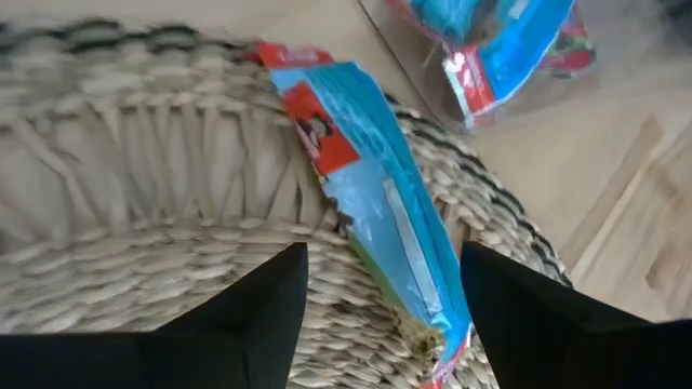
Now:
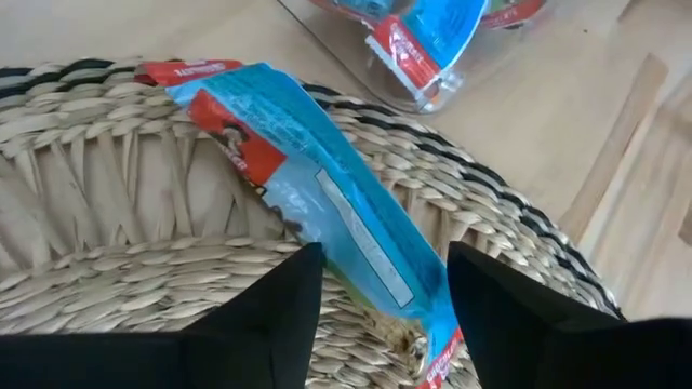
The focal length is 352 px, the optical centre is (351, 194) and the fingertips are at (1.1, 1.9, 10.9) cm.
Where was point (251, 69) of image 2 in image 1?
[343, 68]
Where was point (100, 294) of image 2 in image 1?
[171, 260]
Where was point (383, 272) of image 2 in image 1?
[422, 282]
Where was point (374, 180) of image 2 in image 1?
[427, 195]
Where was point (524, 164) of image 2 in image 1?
[540, 196]
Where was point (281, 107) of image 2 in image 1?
[367, 112]
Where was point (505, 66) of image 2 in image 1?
[544, 107]
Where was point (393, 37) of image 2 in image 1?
[466, 65]
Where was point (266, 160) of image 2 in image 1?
[340, 156]
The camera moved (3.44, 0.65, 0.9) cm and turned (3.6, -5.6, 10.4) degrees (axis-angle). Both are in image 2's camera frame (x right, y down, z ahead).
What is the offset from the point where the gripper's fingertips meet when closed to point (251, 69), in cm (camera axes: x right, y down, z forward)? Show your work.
In image 1: (343, 68)
Lens distortion: small
With the camera's turn undone = (343, 68) rotated by (-3.6, 5.6, -10.4) degrees = (357, 93)
Shift in x = 357 − 251 = 106 px
Pixels from centre = 357 − 351 = 6 px
Depth = (focal length × move right − pixels from centre × move ahead) ÷ shift = (352 × 3.44 − 6 × 0.9) ÷ 106 = (1210.88 − 5.4) ÷ 106 = 1205.48 ÷ 106 = 11.4 cm
Right of the camera = (x − centre x) × depth ÷ focal length = (251 − 351) × 11.4 ÷ 352 = -3.2 cm
Down from the camera = (y − centre y) × depth ÷ focal length = (69 − 194) × 11.4 ÷ 352 = -4.0 cm
From the fingertips = (right, down, depth) − fingertips = (-3.2, -4.0, 11.4) − (1.1, 1.9, 10.9) = (-4.3, -5.9, 0.5) cm
Between the fingers? no
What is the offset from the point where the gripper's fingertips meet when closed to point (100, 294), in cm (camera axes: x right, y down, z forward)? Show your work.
In image 1: (171, 260)
Lens distortion: small
With the camera's turn undone = (171, 260) rotated by (-3.6, 5.6, -10.4) degrees = (226, 308)
Shift in x = 226 − 100 = 126 px
Pixels from centre = 226 − 351 = -125 px
Depth = (focal length × move right − pixels from centre × move ahead) ÷ shift = (352 × 3.44 − (-125) × 0.9) ÷ 126 = (1210.88 − (-112.5)) ÷ 126 = 1323.38 ÷ 126 = 10.5 cm
Right of the camera = (x − centre x) × depth ÷ focal length = (100 − 351) × 10.5 ÷ 352 = -7.5 cm
Down from the camera = (y − centre y) × depth ÷ focal length = (294 − 194) × 10.5 ÷ 352 = 3.0 cm
From the fingertips = (right, down, depth) − fingertips = (-7.5, 3.0, 10.5) − (1.1, 1.9, 10.9) = (-8.6, 1.1, -0.4) cm
Between the fingers? no
